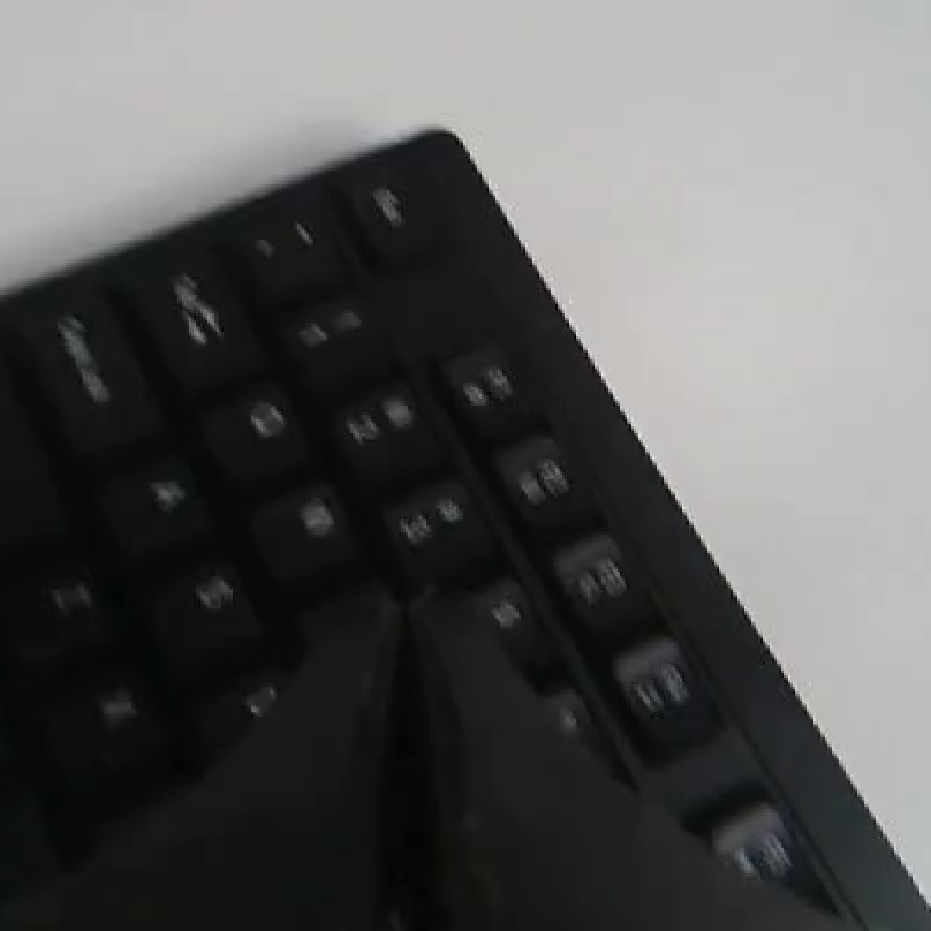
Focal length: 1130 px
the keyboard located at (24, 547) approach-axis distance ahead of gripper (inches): 2.2
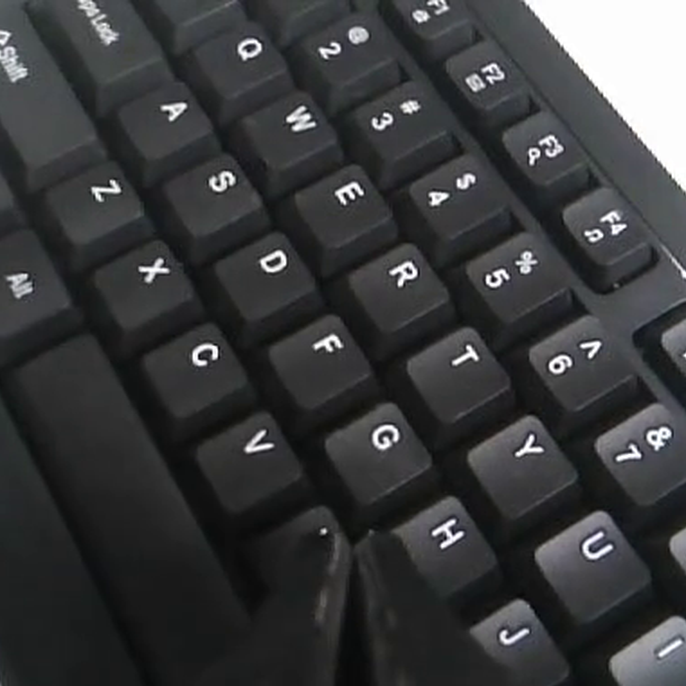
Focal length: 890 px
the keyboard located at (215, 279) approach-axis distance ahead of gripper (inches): 2.1
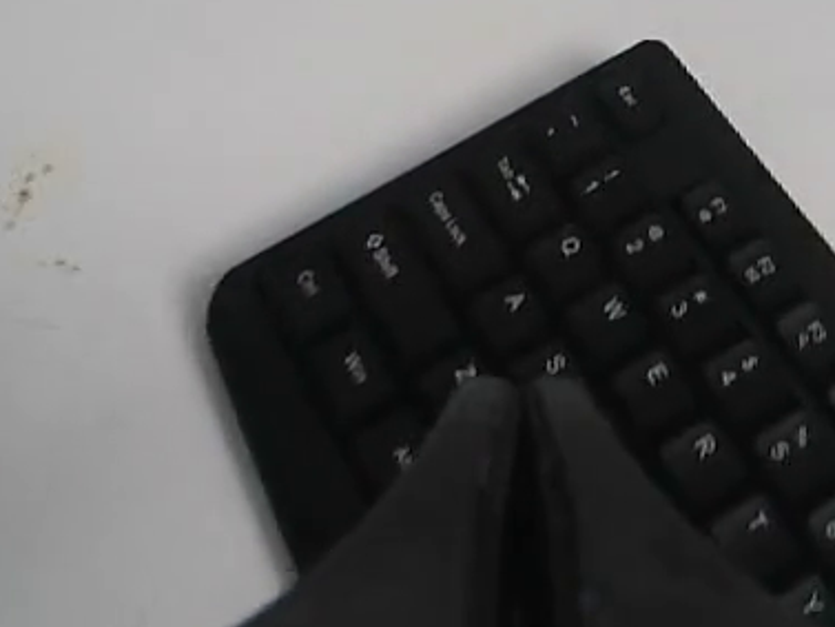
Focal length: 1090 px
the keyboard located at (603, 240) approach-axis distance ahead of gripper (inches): 5.8
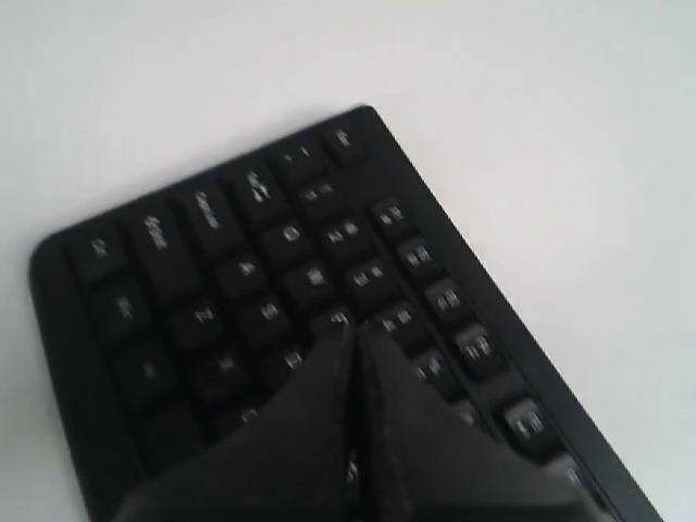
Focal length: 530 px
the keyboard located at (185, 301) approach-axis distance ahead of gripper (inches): 2.3
